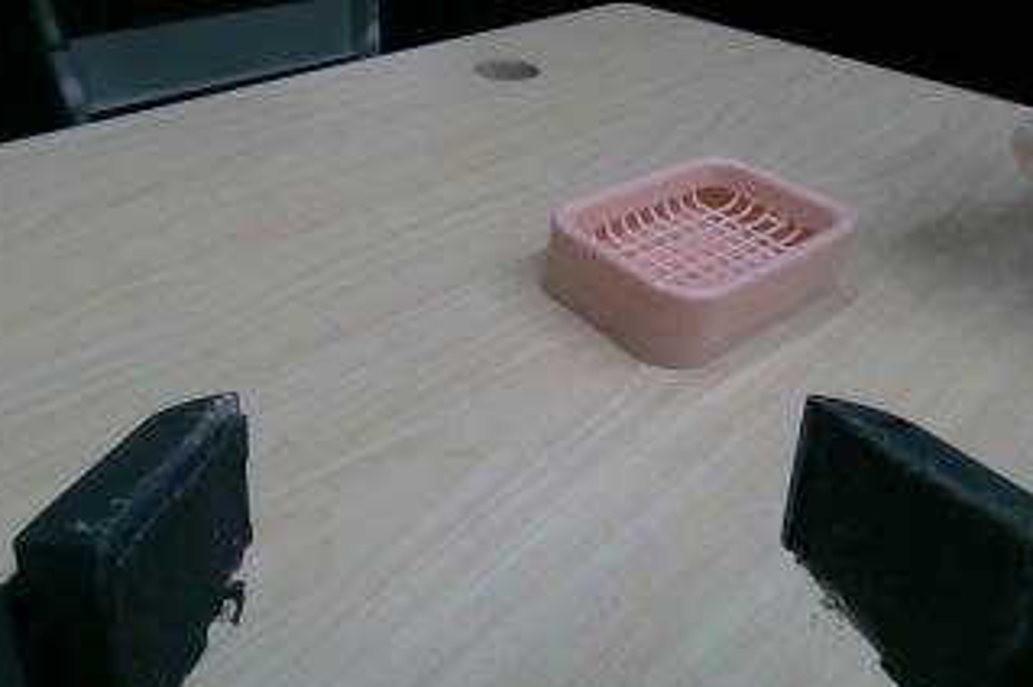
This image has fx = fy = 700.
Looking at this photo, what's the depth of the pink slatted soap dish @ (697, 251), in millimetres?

About 308mm.

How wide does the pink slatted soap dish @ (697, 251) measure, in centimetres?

About 13.0cm.

